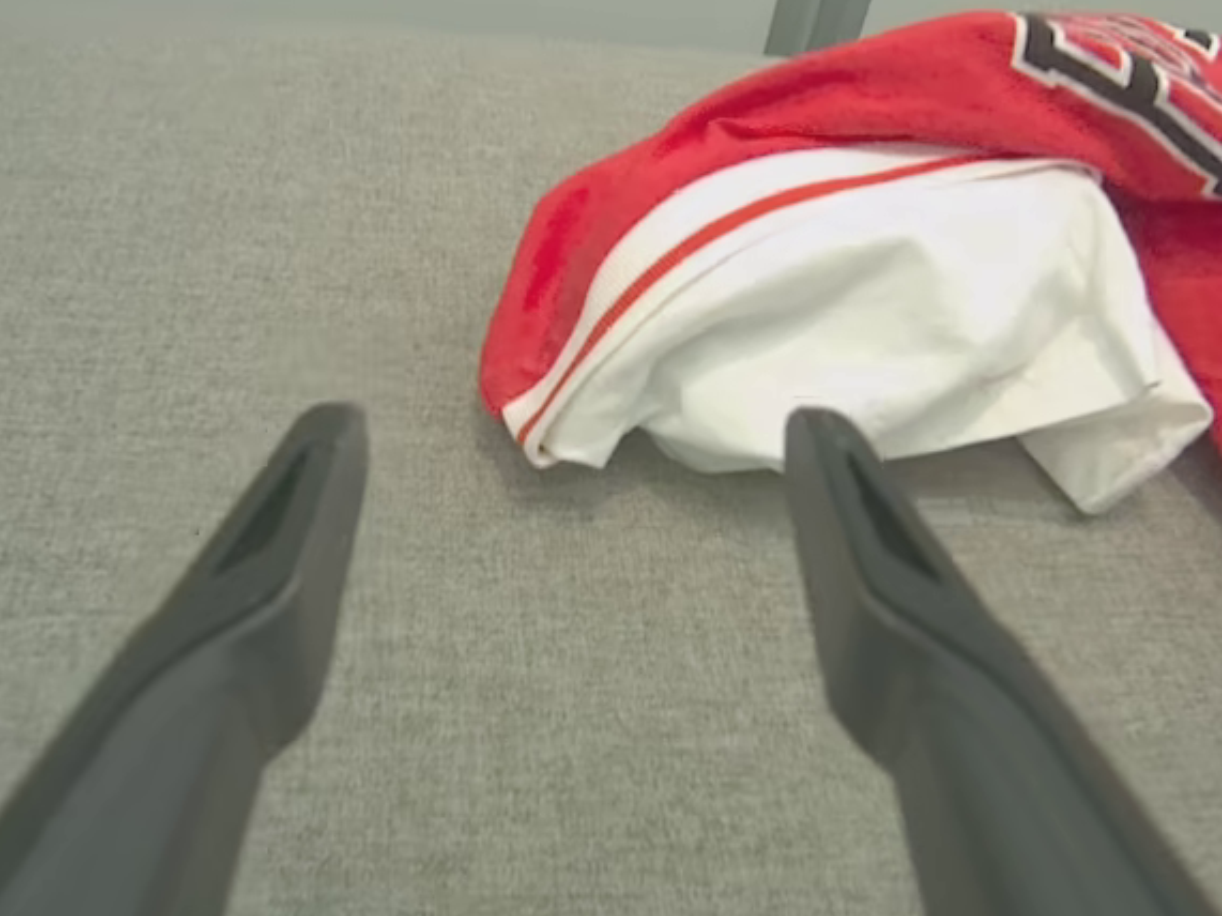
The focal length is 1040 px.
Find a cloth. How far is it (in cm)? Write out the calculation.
Location: (889, 283)
Edges: (590, 295), (1168, 342)
Span in pixels = sqrt((1168 - 590)^2 + (342 - 295)^2) = 580 px
Real span ≈ 11.8 cm
Distance = focal length * real span / span in pixels = 1040 * 11.8 / 580 = 21.2 cm
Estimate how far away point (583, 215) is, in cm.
22.9
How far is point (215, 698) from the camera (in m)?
0.077
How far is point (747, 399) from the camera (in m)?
0.208
